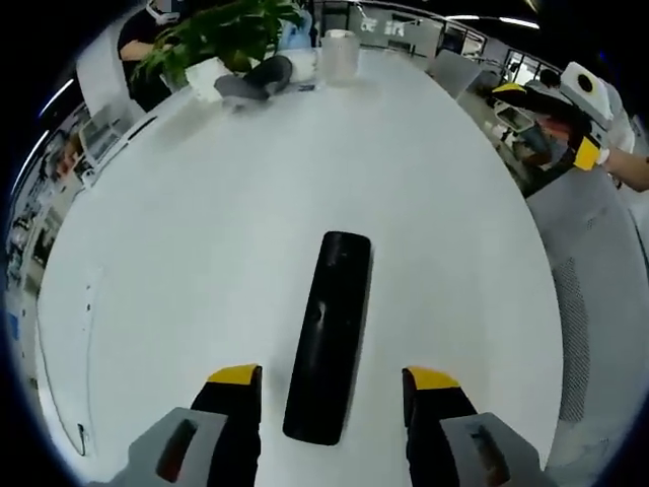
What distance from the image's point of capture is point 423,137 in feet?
0.86

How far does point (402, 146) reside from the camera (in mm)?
245

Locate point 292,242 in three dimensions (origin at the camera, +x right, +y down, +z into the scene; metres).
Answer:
(-0.036, -0.015, 0.176)

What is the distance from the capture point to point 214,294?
0.508 feet

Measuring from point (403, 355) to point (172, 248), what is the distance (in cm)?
23.2

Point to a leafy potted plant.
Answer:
(209, 30)

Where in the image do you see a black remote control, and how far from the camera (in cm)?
(329, 335), 13.3 cm

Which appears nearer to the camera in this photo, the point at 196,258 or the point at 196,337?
the point at 196,337

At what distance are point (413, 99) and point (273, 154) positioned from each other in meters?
0.34

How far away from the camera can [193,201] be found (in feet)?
0.66

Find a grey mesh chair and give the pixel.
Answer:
(598, 304)

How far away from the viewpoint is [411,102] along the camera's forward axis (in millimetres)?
328

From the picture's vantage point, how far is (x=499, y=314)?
14.9 cm

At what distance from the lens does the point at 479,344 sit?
0.14 meters

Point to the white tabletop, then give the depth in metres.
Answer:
(203, 222), 0.186 metres

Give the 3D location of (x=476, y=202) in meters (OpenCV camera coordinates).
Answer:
(0.164, -0.069, 0.206)

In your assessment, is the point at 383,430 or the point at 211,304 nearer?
the point at 383,430

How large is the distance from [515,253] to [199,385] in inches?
12.95

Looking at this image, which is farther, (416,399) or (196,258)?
(196,258)

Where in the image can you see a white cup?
(339, 54)

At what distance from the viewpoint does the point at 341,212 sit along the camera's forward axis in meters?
0.19

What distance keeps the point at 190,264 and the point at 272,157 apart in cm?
15.3
